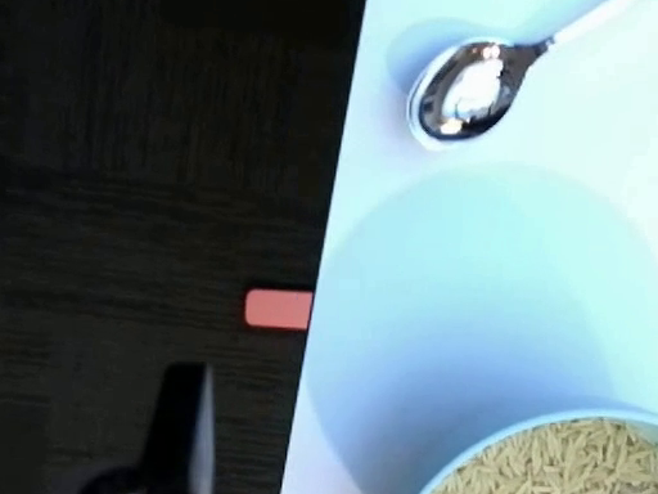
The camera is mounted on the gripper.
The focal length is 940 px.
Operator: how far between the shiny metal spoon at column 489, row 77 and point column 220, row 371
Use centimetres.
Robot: 73.4
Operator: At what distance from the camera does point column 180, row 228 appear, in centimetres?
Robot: 101.5
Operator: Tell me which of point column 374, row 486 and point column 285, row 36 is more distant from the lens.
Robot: point column 285, row 36
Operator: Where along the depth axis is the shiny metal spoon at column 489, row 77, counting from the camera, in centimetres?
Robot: 36.4
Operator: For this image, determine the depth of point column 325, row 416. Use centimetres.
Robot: 40.2
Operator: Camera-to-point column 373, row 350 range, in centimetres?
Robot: 39.8
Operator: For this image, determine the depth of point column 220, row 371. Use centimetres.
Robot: 104.5
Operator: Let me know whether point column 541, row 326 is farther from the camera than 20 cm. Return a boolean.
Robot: true
